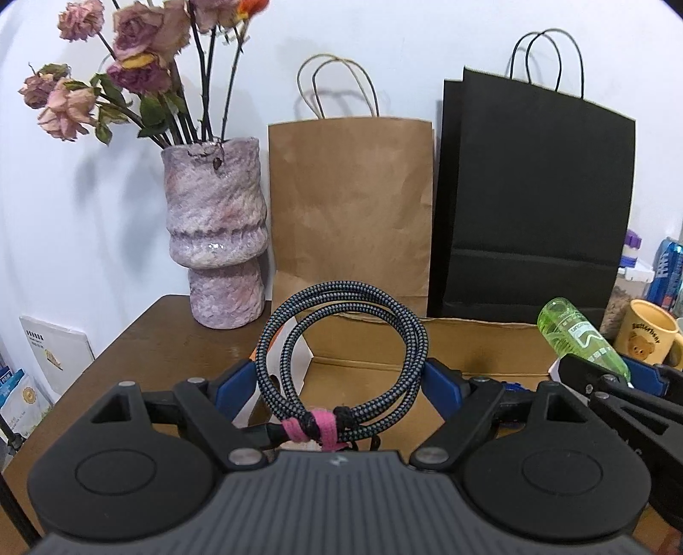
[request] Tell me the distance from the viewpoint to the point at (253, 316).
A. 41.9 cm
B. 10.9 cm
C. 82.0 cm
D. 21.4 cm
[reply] A
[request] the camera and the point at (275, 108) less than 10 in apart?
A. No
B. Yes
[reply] A
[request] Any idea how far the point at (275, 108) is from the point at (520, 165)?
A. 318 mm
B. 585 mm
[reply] A
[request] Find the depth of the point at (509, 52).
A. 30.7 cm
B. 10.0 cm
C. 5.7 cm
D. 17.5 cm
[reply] A
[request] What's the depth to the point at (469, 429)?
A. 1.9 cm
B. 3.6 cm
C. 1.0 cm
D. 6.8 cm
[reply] D
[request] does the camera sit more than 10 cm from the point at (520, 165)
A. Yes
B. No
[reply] A
